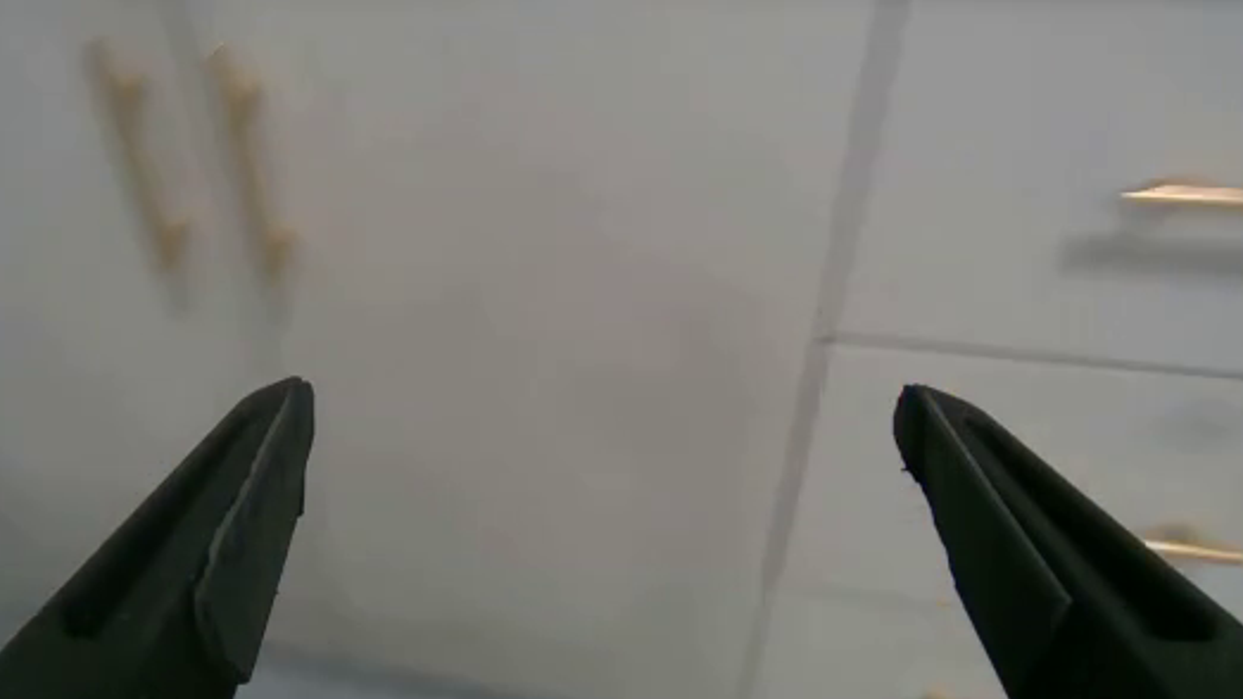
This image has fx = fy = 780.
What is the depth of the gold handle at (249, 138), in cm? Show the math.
Real size ~ 12.6 cm
Opposite edges: (229, 53), (282, 271)
Apparent size = sqrt((282 - 229)**2 + (271 - 53)**2) = 224 px
Distance from the camera = focal length * real size / apparent size = 780 * 12.6 / 224 = 43.9 cm
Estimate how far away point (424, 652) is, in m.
0.701
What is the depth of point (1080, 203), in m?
0.370
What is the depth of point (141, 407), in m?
0.589
